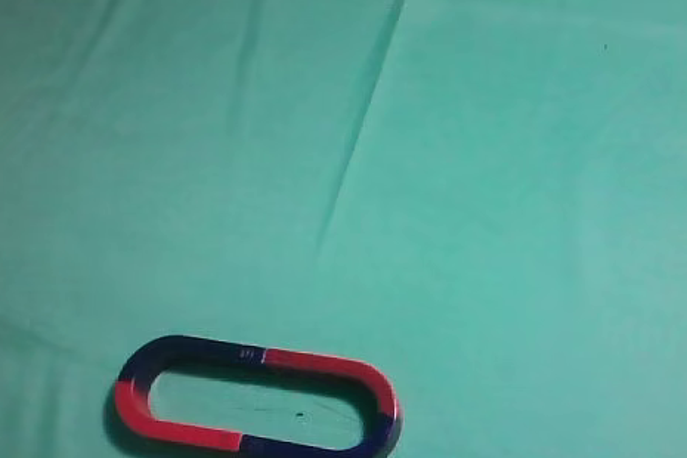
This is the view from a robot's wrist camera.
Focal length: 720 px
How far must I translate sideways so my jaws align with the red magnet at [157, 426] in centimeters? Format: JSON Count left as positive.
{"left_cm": 13.3}

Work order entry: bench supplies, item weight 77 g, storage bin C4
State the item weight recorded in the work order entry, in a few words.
77 g

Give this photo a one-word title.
Loop

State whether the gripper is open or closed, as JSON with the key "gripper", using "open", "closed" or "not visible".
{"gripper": "not visible"}

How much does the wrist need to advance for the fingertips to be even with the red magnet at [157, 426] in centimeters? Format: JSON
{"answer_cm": 24.2}

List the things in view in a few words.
red and dark blue U-shaped pieces forming a loop, green cloth

